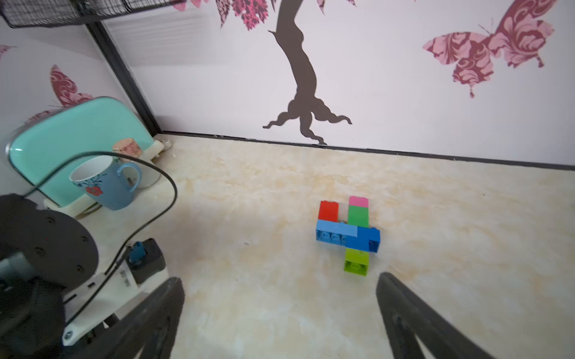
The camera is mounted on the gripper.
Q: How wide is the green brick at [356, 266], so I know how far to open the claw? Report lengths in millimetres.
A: 31 mm
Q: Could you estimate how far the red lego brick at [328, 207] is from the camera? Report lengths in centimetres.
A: 35.7 cm
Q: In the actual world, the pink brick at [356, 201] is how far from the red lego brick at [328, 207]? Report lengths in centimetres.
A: 5.1 cm
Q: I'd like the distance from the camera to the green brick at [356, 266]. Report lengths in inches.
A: 11.6 in
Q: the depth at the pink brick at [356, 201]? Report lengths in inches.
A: 14.1 in
